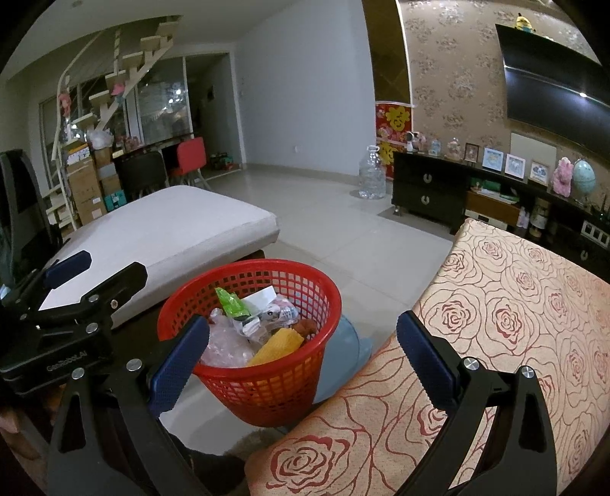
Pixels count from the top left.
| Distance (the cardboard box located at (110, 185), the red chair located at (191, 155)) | 90.8 centimetres |
